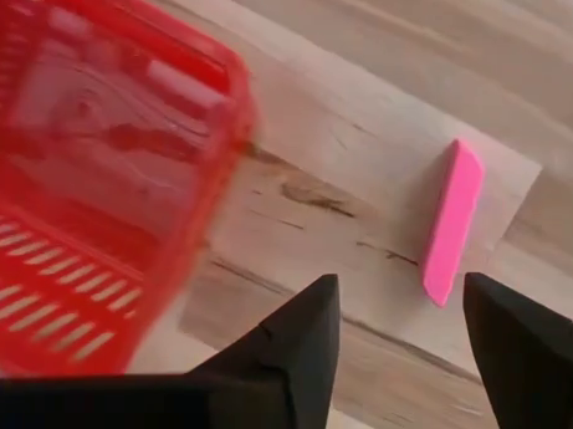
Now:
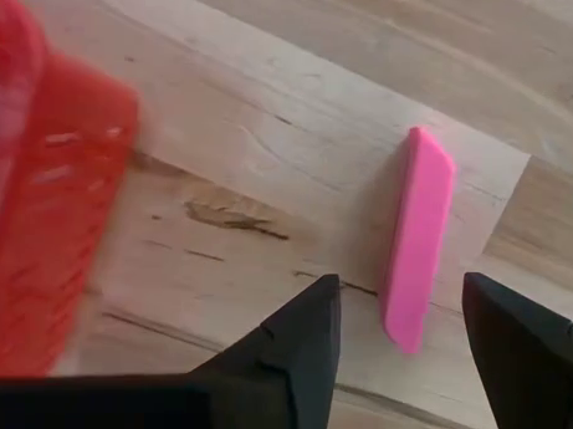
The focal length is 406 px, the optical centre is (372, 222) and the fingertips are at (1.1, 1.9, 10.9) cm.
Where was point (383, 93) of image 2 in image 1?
[433, 112]
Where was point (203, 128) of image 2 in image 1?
[298, 130]
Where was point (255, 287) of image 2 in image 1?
[326, 251]
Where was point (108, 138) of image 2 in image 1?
[240, 133]
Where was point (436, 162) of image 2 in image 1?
[470, 166]
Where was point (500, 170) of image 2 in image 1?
[518, 176]
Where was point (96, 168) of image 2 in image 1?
[228, 159]
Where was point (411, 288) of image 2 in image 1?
[443, 261]
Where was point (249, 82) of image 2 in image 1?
[333, 97]
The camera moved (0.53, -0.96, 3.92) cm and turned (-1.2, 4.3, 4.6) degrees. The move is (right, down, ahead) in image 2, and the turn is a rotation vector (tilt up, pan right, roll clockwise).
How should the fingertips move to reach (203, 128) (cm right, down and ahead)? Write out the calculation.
In image 1: (298, 130)
Lens distortion: small
With the camera's turn undone = (298, 130) rotated by (1.2, -4.3, -4.6) degrees = (258, 127)
Shift in x = 258 − 203 = 55 px
Pixels from centre = 258 − 372 = -114 px
Depth = (focal length × move right − pixels from centre × move ahead) ÷ shift = (406 × 0.53 − (-114) × 3.92) ÷ 55 = (215.18 − (-446.88)) ÷ 55 = 662.06 ÷ 55 = 12.0 cm
Right of the camera = (x − centre x) × depth ÷ focal length = (203 − 372) × 12.0 ÷ 406 = -5.0 cm
Down from the camera = (y − centre y) × depth ÷ focal length = (128 − 222) × 12.0 ÷ 406 = -2.8 cm
From the fingertips = (right, down, depth) − fingertips = (-5.0, -2.8, 12.0) − (1.1, 1.9, 10.9) = (-6.1, -4.7, 1.1) cm
Would closing now pinch that exact spot? no
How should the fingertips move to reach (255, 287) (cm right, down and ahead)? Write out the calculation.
In image 1: (326, 251)
Lens distortion: small
With the camera's turn undone = (326, 251) rotated by (1.2, -4.3, -4.6) degrees = (297, 248)
Shift in x = 297 − 255 = 42 px
Pixels from centre = 297 − 372 = -75 px
Depth = (focal length × move right − pixels from centre × move ahead) ÷ shift = (406 × 0.53 − (-75) × 3.92) ÷ 42 = (215.18 − (-294)) ÷ 42 = 509.18 ÷ 42 = 12.1 cm
Right of the camera = (x − centre x) × depth ÷ focal length = (255 − 372) × 12.1 ÷ 406 = -3.5 cm
Down from the camera = (y − centre y) × depth ÷ focal length = (287 − 222) × 12.1 ÷ 406 = 1.9 cm
From the fingertips = (right, down, depth) − fingertips = (-3.5, 1.9, 12.1) − (1.1, 1.9, 10.9) = (-4.6, 0.0, 1.2) cm
Would closing now pinch that exact spot? maybe
